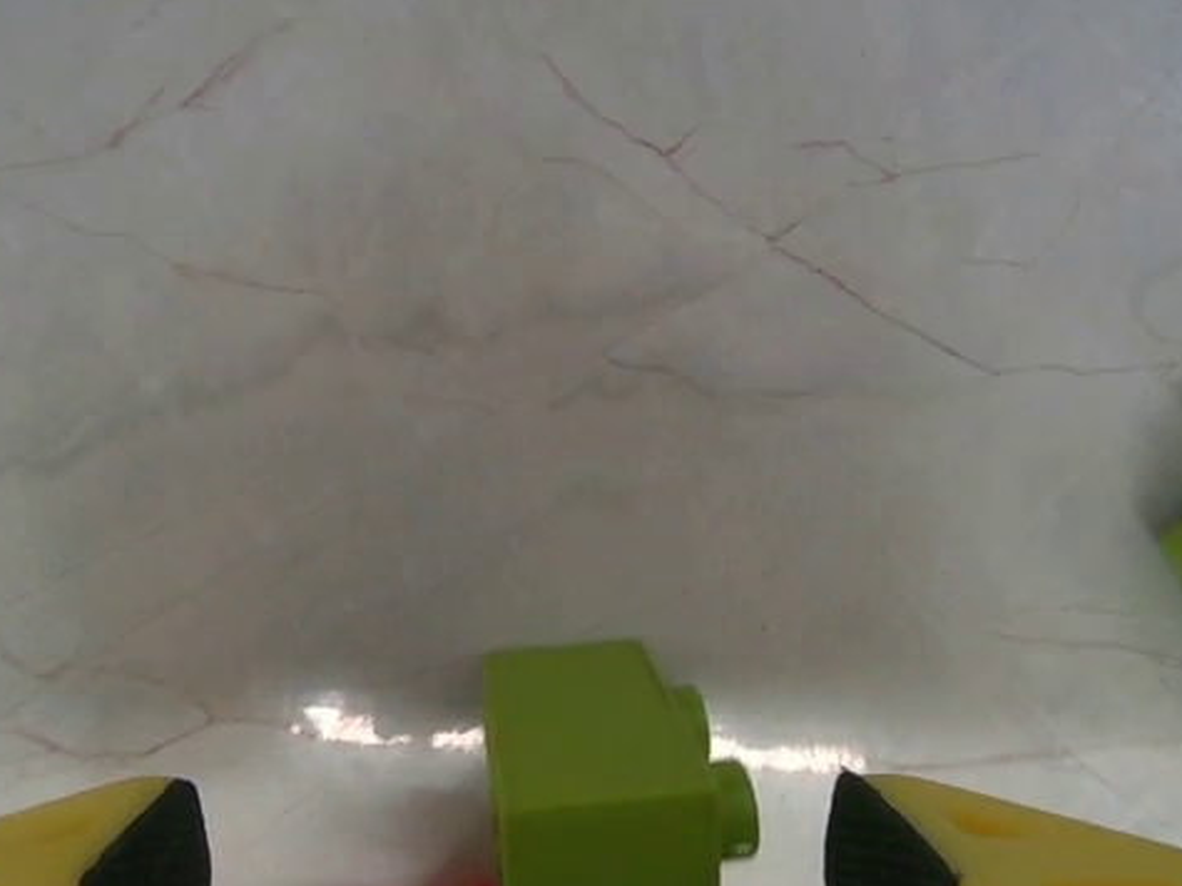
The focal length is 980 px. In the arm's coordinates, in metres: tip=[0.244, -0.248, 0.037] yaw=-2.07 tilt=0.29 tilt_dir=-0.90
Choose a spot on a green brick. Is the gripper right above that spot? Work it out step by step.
Green brick: at (618, 817)
Spot straight below the gripper: (516, 828)
Error right in the image ≈ 0.008 m
Error up in the image ≈ 0.007 m
Image right, in the arm's axes = (cos(yaw), sin(yaw)) = (cos(-2.07), sin(-2.07)) = (-0.479, -0.878)
Image up, in the arm's axes = (-sin(yaw), cos(yaw)) = (0.878, -0.479)
Move = error right × image right + error up × image up = 0.008 × (-0.479, -0.878) + 0.007 × (0.878, -0.479) = (0.002, -0.010) m
New position = tip + move = (0.244, -0.248) + (0.002, -0.010) = (0.246, -0.258) m
Distance to move = √(0.002² + (-0.010)²) = 0.010 m
Lined up (within 0.02 m)? 0.010 < 0.02, so yes
